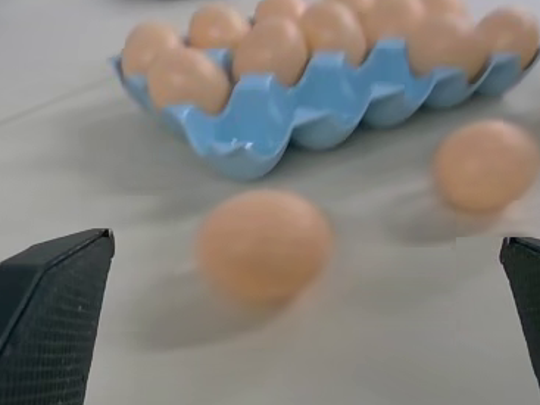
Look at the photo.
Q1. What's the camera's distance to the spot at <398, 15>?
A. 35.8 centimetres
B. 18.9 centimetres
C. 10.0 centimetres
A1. A

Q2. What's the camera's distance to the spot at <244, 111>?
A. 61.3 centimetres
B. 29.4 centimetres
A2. B

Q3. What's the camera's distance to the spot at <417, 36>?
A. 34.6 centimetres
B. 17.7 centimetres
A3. A

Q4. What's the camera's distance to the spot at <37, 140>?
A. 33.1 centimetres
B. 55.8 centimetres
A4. A

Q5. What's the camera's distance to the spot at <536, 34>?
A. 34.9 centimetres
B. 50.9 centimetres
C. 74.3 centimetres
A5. A

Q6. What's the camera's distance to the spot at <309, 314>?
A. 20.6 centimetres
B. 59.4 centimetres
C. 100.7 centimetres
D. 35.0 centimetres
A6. A

